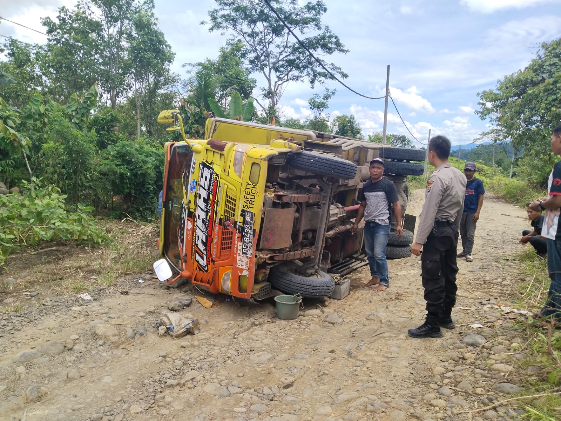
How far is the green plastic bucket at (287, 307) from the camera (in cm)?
424.6
